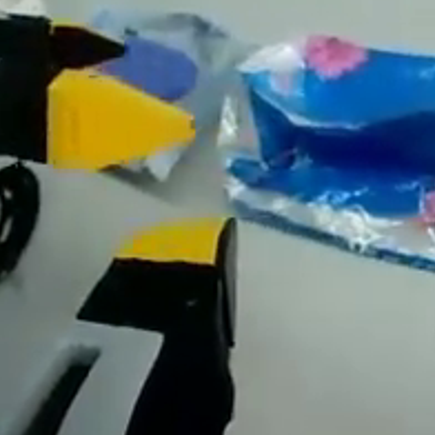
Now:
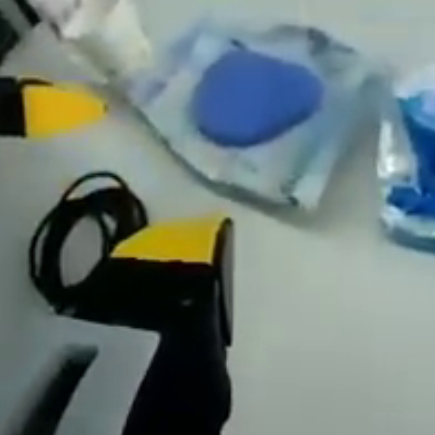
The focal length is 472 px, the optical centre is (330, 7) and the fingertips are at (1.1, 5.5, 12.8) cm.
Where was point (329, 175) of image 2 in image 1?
[183, 150]
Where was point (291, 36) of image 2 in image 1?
[180, 25]
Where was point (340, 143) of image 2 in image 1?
[201, 121]
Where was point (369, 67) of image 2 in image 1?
[235, 50]
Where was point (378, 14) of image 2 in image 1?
[263, 3]
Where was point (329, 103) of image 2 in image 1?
[200, 85]
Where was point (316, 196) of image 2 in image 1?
[167, 168]
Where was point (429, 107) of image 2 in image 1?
[277, 85]
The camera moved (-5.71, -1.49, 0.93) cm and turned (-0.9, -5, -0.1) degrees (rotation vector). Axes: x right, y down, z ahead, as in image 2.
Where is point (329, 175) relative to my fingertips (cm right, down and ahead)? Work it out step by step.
In image 1: (183, 150)
Lens distortion: too large to triangulate
Estimated depth ≈ 25.0 cm
Right of the camera ≈ 0.0 cm
Down from the camera ≈ 9.4 cm
Offset = (right, down, depth) − fingertips = (0.0, 9.4, 25.0) − (1.1, 5.5, 12.8) = (-1.1, 3.9, 12.2) cm
Between the fingers? no
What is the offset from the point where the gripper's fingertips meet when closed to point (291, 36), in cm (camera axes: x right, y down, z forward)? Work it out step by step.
In image 1: (180, 25)
Lens distortion: too large to triangulate
Estimated depth ≈ 35.6 cm
Right of the camera = (x − centre x) × depth / focal length = (291 − 330) × 35.6 / 472 = -2.9 cm
Down from the camera = (y − centre y) × depth / focal length = (36 − 7) × 35.6 / 472 = 2.2 cm
Offset = (right, down, depth) − fingertips = (-2.9, 2.2, 35.6) − (1.1, 5.5, 12.8) = (-4.0, -3.3, 22.8) cm
Between the fingers? no
